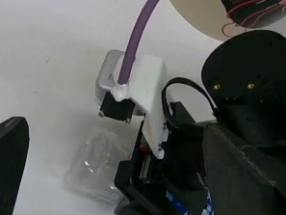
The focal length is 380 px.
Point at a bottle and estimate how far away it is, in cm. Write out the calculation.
Position in the image: (92, 165)
Opposite edges: (88, 196), (112, 133)
Span in the image = √((112 − 88)² + (196 − 133)²) = 67 px
Actual span ≈ 7.3 cm
Distance from the camera = focal length × actual span ÷ span in the image = 380 × 7.3 ÷ 67 = 41.4 cm
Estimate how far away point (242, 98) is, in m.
0.22
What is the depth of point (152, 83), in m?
0.27
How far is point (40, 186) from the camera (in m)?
0.38
